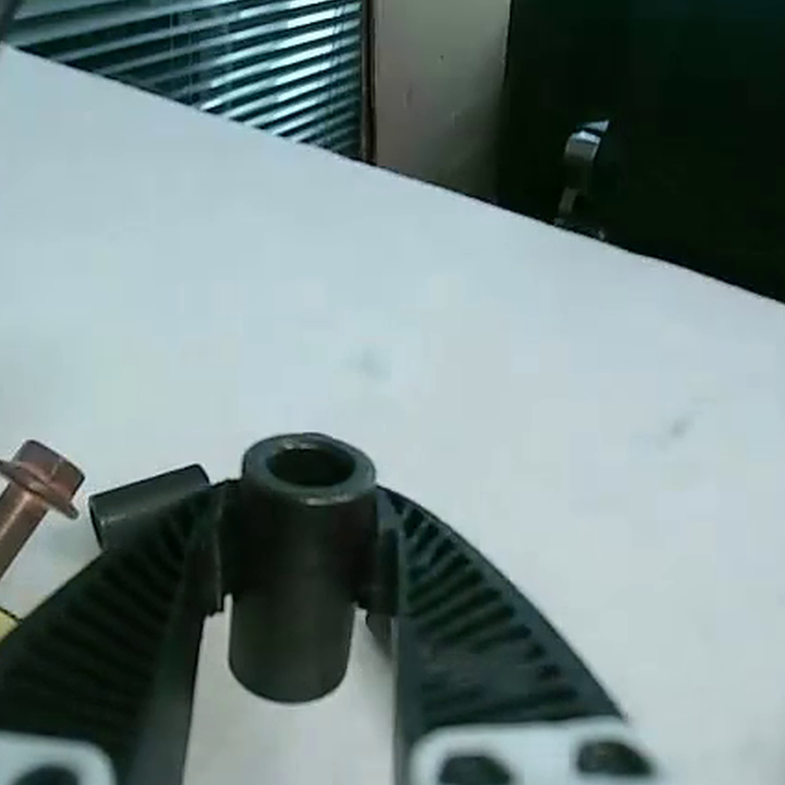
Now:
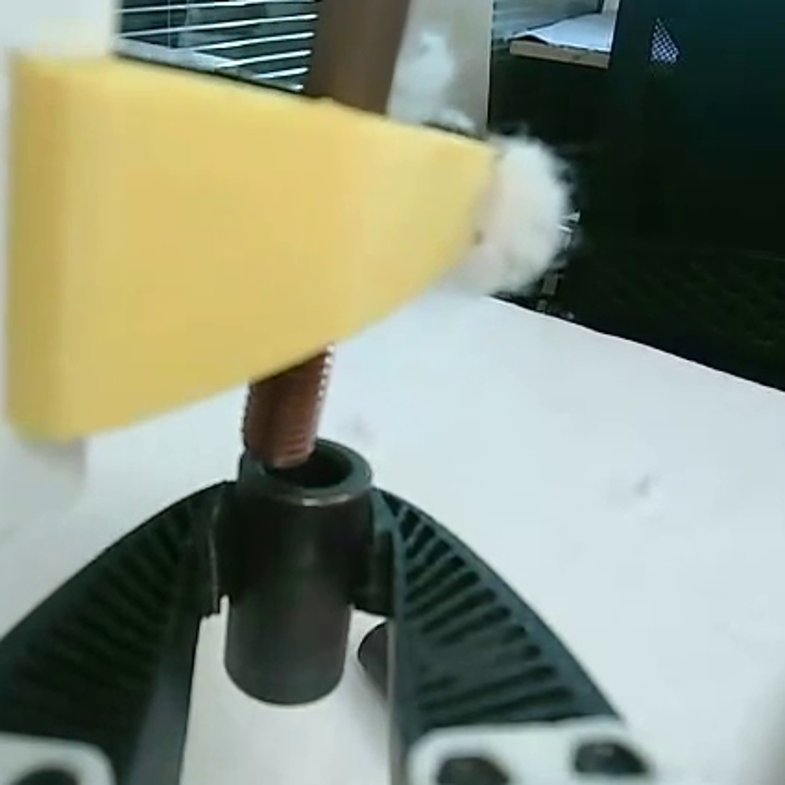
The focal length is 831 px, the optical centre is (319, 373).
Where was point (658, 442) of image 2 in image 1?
[695, 378]
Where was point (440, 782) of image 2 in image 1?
on the gripper
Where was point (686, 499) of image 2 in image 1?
[725, 443]
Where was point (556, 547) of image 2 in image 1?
[583, 498]
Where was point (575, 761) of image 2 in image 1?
on the gripper
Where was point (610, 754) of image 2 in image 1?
on the gripper
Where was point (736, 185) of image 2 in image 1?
[781, 90]
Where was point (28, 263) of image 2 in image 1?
out of view
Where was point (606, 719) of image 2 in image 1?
on the gripper
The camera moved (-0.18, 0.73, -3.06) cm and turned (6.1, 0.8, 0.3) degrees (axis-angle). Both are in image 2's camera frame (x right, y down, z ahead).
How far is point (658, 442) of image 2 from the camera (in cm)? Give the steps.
Same point in image 1: (695, 378)
Lens distortion: small
Without the rotation = (695, 378) rotated by (-6.1, -0.8, -0.3) degrees = (684, 465)
Shift in x = 684 − 658 = 26 px
Pixels from centre = 684 − 319 = 365 px
Depth = (focal length × move right − pixels from centre × move ahead) / shift = (831 × (-0.18) − 365 × (-3.06)) / 26 = (-149.58 − (-1116.9)) / 26 = 967.32 / 26 = 37.2 cm
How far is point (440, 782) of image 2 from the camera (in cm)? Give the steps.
Same point in image 1: it moves with the camera, so can't triangulate
Depth ≈ 7.3 cm
